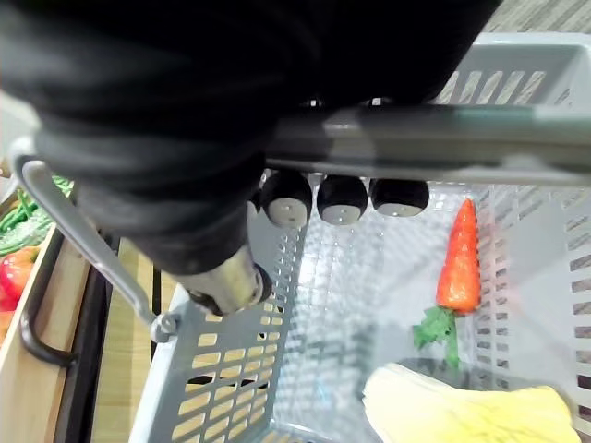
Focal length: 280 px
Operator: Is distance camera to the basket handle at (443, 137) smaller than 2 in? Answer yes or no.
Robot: No.
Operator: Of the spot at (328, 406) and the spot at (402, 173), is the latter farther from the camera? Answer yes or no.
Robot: No.
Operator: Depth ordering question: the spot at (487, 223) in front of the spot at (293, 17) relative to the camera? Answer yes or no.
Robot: No.
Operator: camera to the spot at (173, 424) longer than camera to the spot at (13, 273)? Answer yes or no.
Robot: No.
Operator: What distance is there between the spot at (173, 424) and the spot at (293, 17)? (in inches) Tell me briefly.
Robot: Roughly 8.6 in.
